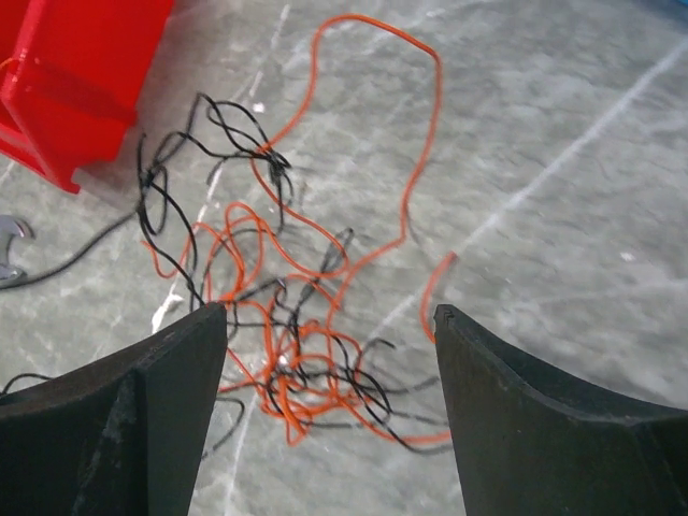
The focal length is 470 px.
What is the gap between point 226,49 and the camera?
281 millimetres

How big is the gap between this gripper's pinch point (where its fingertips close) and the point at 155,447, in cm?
6.7

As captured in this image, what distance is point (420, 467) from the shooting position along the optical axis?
0.719 feet

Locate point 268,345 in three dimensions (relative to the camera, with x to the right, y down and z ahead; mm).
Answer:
(-41, 48, 255)

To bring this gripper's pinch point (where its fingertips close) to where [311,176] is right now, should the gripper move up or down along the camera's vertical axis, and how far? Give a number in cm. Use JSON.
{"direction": "up", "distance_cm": 6.2}

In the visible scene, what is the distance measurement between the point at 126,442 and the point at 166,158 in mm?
242

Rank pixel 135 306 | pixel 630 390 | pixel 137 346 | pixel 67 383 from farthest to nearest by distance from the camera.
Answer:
pixel 135 306, pixel 630 390, pixel 137 346, pixel 67 383

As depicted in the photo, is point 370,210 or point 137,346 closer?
point 137,346

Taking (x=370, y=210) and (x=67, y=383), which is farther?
(x=370, y=210)

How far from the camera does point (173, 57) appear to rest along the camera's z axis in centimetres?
29.7

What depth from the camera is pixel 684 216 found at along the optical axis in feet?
0.612

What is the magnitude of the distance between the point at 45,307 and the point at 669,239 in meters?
0.370

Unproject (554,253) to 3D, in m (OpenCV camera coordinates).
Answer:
(0.092, -0.002, 0.204)

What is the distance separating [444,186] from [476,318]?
65mm

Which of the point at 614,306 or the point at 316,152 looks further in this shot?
the point at 316,152

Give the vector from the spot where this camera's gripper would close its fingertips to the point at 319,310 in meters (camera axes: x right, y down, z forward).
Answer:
(-0.008, 0.009, 0.095)

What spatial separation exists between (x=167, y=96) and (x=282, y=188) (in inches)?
4.26

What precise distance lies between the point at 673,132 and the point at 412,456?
182 mm

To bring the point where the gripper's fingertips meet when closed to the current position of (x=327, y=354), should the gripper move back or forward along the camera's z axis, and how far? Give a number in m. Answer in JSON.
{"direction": "forward", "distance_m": 0.092}

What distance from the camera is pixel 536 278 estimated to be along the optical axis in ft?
0.676

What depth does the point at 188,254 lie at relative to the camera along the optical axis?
0.280m

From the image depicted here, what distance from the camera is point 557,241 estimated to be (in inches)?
8.03

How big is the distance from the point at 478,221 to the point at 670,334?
3.51 inches

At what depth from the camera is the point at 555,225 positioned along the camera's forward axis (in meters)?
0.205

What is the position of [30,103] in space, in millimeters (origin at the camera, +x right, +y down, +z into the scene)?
(-162, -80, 239)

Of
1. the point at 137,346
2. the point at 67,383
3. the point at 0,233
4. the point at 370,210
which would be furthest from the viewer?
the point at 0,233

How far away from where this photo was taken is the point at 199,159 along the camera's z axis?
0.282m
